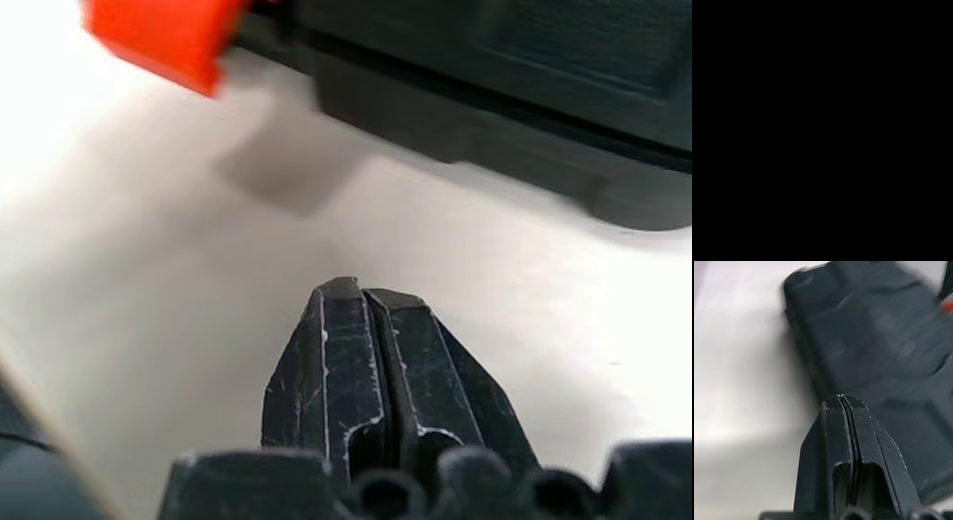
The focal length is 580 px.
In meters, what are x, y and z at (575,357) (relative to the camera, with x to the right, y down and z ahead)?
(0.048, 0.021, 0.124)

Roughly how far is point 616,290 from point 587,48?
56 mm

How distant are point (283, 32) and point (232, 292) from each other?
6.0cm

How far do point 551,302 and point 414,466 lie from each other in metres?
0.078

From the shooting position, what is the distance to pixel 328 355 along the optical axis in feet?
0.235

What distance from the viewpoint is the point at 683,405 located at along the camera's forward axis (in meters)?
0.119

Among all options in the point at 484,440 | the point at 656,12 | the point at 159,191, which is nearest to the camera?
the point at 484,440

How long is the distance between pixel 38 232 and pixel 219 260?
4.9 cm

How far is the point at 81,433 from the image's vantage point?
124mm

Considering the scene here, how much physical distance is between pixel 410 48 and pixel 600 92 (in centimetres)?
3.5

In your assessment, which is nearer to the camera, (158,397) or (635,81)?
(635,81)

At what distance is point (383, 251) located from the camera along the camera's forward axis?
0.139 m

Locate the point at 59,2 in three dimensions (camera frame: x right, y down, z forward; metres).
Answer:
(-0.092, -0.083, 0.187)

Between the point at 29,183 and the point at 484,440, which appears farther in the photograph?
the point at 29,183

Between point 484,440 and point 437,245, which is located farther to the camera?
point 437,245

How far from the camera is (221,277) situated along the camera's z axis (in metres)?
0.140

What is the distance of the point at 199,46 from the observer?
0.332ft

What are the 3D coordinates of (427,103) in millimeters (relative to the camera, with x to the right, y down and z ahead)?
(17, -33, 125)

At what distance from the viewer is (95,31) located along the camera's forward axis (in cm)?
10.8

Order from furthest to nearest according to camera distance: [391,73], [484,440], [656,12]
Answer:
[391,73], [656,12], [484,440]

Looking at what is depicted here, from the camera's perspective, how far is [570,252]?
0.445 feet

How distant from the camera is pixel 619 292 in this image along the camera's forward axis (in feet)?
0.429
